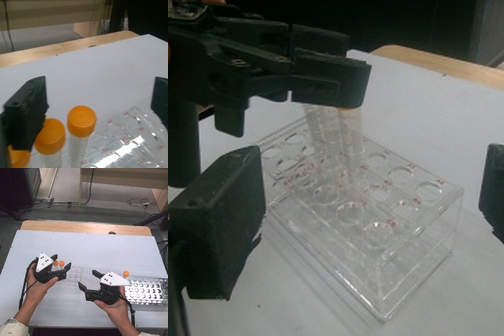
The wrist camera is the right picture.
Question: Measure how far the point at 439,109 and the point at 489,128 are from each other.
A) 0.069 metres
B) 0.042 metres
Answer: A)

Question: What's the distance from my viewpoint to the point at 439,109?
A) 0.186 metres
B) 0.087 metres
C) 0.398 metres
Answer: C)

Question: So how far away from us is the point at 402,190 in this picture?
A) 0.204 metres
B) 0.112 metres
Answer: A)

Question: Q: distance between the point at 384,149 and the point at 252,261?
A) 0.640 metres
B) 0.303 metres
C) 0.143 metres
D) 1.354 metres
Answer: C)

Question: For this image, is the point at 252,261 less than 0.1 metres away from the camera?
A) No
B) Yes
Answer: A)

Question: In this picture, how far from the camera is the point at 377,149?
A) 0.240 metres
B) 1.078 metres
C) 0.508 metres
D) 2.287 metres
Answer: A)

Question: Report the depth value at the point at 489,128.
A) 0.355 metres
B) 0.550 metres
C) 0.850 metres
Answer: A)

